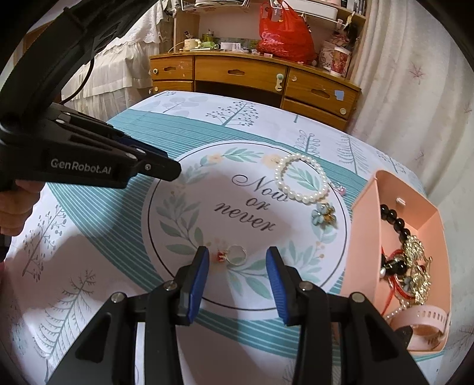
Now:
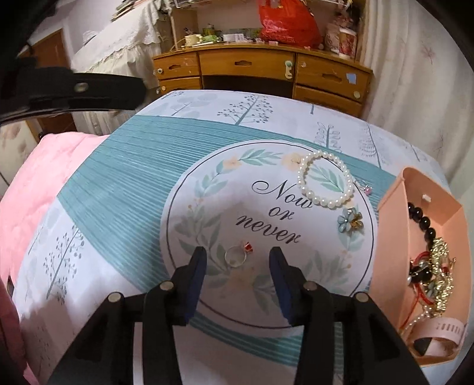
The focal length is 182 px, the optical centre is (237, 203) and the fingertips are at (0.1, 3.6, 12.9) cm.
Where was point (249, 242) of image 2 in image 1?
[226, 227]
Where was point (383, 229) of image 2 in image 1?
[357, 226]
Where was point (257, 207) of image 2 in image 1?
[235, 197]
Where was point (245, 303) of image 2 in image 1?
[221, 284]
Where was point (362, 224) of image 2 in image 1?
[335, 218]
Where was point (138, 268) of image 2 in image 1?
[118, 246]
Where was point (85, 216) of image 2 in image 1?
[70, 195]
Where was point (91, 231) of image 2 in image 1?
[74, 210]
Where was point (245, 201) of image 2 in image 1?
[224, 191]
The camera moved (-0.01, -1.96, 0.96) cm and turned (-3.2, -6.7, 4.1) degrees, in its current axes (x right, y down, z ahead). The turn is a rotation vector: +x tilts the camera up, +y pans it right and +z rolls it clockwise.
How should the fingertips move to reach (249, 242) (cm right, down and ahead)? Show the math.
Same point in image 1: (226, 227)
Lens distortion: small
With the camera's turn undone = (226, 227) rotated by (3.2, 6.7, -4.1) degrees = (249, 217)
Shift in y = 217 - 242 = -25 px
Pixels from centre = 217 - 203 = 14 px
Depth = (focal length * move down - pixels from centre * move ahead) / shift = (182 * (-1.96) - 14 * 0.96) / (-25) = (-356.72 - 13.44) / (-25) = -370.16 / (-25) = 14.8 cm
Right of the camera = (x - centre x) * depth / focal length = (249 - 237) * 14.8 / 182 = 1.0 cm
Down from the camera = (y - centre y) * depth / focal length = (242 - 203) * 14.8 / 182 = 3.2 cm
Offset = (right, down, depth) - fingertips = (1.0, 3.2, 14.8) - (0.1, 3.6, 12.9) = (0.9, -0.4, 1.9) cm
Between the fingers? no
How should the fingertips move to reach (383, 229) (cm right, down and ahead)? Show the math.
Same point in image 1: (357, 226)
Lens distortion: too large to triangulate
Depth ≈ 12.5 cm
Right of the camera ≈ 13.3 cm
Down from the camera ≈ 2.4 cm
Offset = (right, down, depth) - fingertips = (13.3, 2.4, 12.5) - (0.1, 3.6, 12.9) = (13.2, -1.2, -0.4) cm
Between the fingers? no
